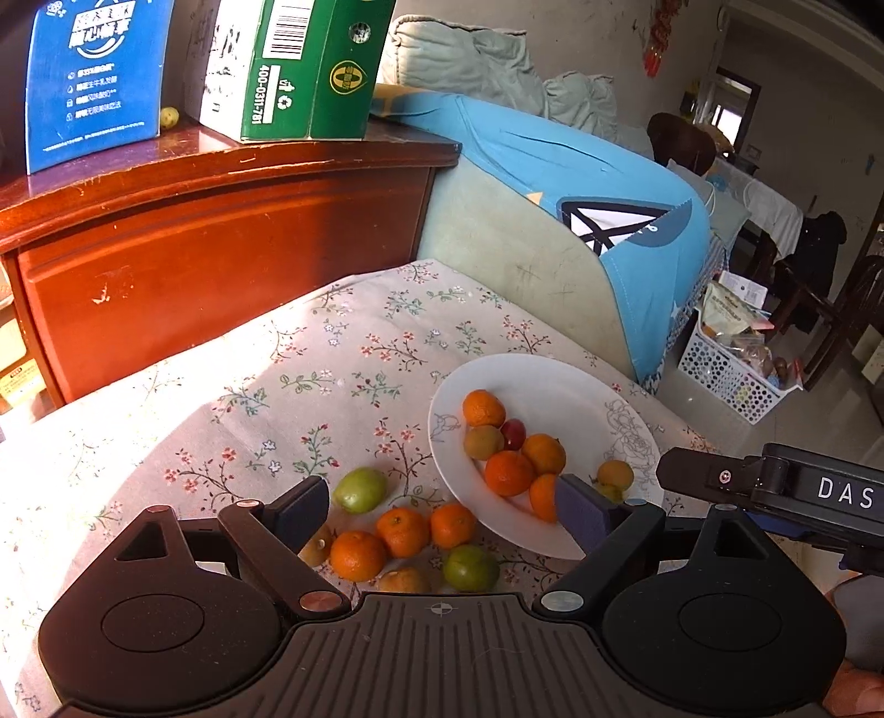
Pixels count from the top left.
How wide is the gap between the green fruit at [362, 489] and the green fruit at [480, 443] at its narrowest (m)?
0.064 m

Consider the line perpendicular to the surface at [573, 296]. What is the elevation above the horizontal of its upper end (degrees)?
2 deg

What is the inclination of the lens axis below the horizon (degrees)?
39 deg

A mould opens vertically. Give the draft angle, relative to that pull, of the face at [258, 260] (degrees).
2 deg

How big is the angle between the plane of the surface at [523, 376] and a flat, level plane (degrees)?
16 deg

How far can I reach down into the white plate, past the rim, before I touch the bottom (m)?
0.012 m

